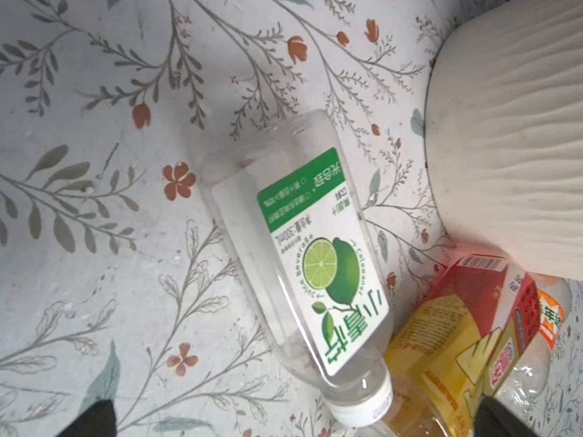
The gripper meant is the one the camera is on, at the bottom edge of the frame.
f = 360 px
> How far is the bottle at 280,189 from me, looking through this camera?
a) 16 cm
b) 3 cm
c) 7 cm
a) 16 cm
